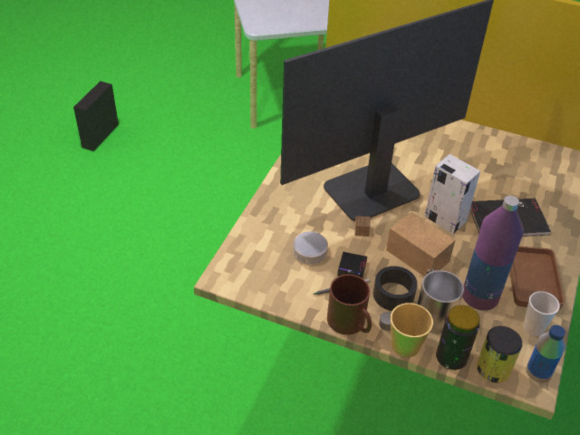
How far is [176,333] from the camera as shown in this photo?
8.160 ft

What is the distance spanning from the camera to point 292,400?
91.61 inches

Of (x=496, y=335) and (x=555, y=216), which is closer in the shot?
(x=496, y=335)

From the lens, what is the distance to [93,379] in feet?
7.734

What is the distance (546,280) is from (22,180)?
203.8cm

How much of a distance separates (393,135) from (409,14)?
432mm

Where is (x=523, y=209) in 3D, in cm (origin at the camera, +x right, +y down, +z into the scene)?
(60.9, -2.0, 199.3)

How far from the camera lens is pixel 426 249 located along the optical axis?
1.792m

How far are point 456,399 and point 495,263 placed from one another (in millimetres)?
835

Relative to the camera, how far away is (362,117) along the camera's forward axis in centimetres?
182.4

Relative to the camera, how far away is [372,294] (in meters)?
1.791

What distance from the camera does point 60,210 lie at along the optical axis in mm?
2870

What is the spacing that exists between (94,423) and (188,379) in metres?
0.304

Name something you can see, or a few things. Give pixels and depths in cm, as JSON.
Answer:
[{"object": "can", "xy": [498, 353], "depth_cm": 155.9}, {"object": "cube", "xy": [362, 226], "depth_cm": 190.1}]

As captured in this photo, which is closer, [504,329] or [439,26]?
[504,329]

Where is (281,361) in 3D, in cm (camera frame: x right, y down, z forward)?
(-2.7, 45.7, 242.5)

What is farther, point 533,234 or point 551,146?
point 551,146

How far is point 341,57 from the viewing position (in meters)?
1.660
